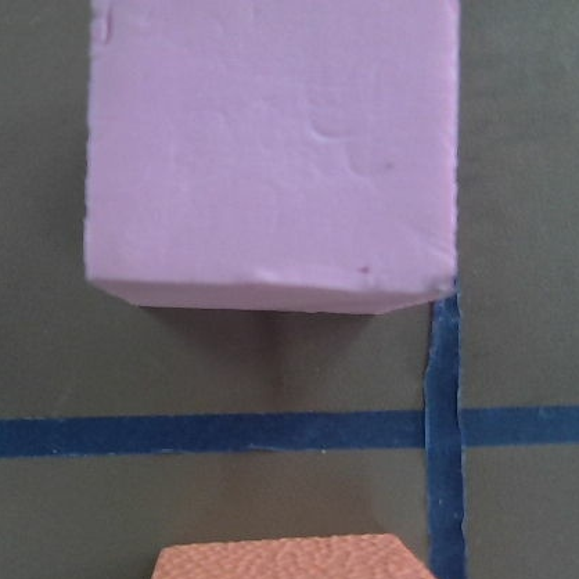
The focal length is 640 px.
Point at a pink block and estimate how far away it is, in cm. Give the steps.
Position in the image: (272, 137)
Edge pixels: (89, 151), (455, 157)
Span in pixels = √((455 - 89)² + (157 - 151)²) = 366 px
Real span ≈ 6.1 cm
Depth = focal length · real span / span in pixels = 640 · 6.1 / 366 = 10.7 cm
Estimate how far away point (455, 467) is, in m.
0.165
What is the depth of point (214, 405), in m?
0.164
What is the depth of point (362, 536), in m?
0.161
